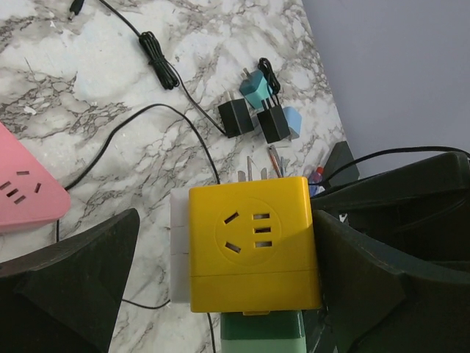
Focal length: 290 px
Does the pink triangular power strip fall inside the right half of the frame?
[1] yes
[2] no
[2] no

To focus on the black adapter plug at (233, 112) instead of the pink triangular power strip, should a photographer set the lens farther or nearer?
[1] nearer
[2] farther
[2] farther

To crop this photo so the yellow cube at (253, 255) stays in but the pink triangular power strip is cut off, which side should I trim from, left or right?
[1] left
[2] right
[1] left

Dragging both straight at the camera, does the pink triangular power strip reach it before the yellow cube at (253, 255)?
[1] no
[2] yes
[1] no

